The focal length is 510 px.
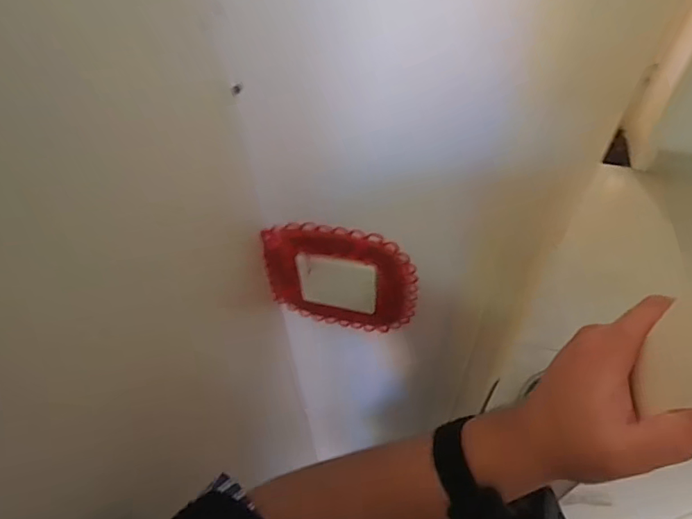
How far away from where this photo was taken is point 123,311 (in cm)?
40.7

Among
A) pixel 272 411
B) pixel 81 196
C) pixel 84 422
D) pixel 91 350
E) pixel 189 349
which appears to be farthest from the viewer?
pixel 272 411

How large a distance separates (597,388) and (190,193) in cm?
45.3

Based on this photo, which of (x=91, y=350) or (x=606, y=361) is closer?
(x=606, y=361)

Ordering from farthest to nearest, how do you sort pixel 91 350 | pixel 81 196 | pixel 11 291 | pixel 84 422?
1. pixel 81 196
2. pixel 91 350
3. pixel 84 422
4. pixel 11 291

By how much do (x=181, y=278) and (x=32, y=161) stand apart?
0.17 m

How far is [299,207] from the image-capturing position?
502 millimetres

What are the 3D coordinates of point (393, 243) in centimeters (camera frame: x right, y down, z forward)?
(4.8, -1.5, 50.0)

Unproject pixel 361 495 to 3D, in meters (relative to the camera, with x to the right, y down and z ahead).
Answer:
(0.012, 0.163, 0.347)

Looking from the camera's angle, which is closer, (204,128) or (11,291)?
(11,291)

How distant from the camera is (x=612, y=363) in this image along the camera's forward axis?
0.28 metres

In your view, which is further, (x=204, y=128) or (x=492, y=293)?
(x=204, y=128)

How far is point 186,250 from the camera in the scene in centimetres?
53.7

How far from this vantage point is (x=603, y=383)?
0.28 metres

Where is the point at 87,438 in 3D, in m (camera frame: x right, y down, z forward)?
(-0.148, 0.105, 0.308)

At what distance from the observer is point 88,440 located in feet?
1.01

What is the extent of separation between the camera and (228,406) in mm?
540

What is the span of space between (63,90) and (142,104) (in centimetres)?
9.5

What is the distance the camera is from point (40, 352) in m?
0.28

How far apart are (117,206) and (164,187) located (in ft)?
0.27

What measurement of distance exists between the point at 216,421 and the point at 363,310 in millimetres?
195

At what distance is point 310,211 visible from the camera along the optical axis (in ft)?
1.65

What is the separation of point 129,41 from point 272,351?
0.37 metres
